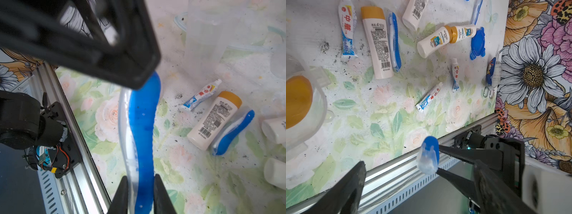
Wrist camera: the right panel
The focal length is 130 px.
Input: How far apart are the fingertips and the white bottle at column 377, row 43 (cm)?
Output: 21.0 cm.
